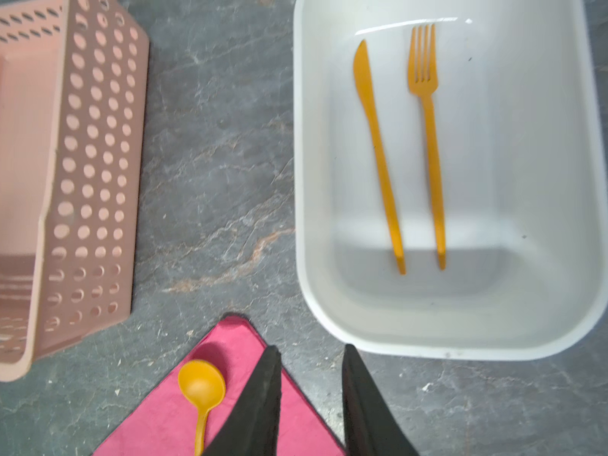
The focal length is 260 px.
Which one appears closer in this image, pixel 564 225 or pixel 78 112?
pixel 564 225

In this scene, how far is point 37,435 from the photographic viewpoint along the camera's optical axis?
26.2cm

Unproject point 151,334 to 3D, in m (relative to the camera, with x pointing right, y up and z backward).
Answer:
(-0.141, -0.092, -0.245)

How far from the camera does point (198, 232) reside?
0.242 metres

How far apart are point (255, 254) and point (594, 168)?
225 millimetres

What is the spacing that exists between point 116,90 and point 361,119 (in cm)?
21.3

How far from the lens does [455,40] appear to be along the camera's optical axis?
7.92 inches

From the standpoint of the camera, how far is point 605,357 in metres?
0.177

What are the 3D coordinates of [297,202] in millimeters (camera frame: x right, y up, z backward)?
(-4, 15, -156)

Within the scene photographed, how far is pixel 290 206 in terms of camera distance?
22.6cm

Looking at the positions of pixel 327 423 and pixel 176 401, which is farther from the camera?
pixel 176 401

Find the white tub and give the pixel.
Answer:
[314,189]

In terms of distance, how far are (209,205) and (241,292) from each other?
0.264 feet

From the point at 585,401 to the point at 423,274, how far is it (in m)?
0.133

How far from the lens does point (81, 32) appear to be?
19.0 cm

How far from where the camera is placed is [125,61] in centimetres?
22.9

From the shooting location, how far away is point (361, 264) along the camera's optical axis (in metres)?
0.207

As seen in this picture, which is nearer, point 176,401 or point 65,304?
point 65,304
